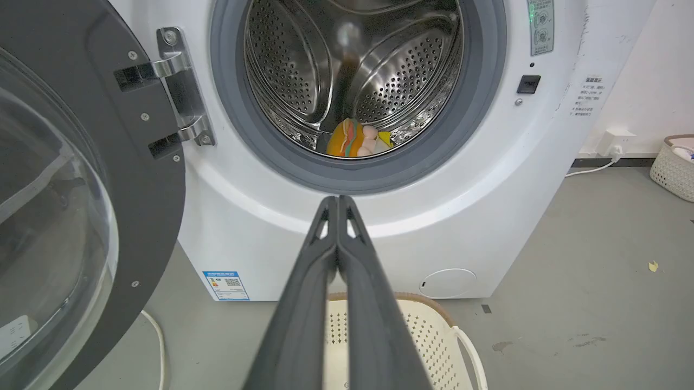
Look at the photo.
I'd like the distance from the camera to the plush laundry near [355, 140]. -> around 539 mm
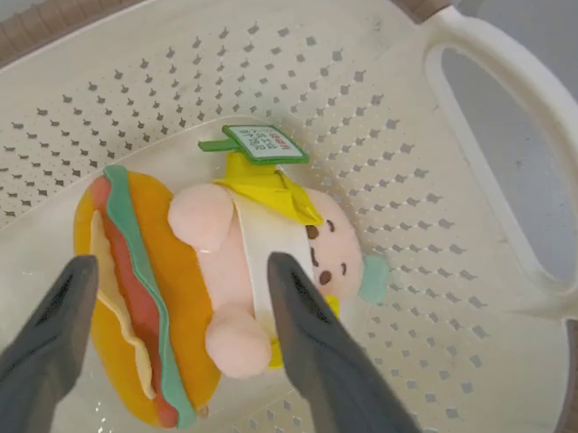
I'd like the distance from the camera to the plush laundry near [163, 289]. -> around 202 mm
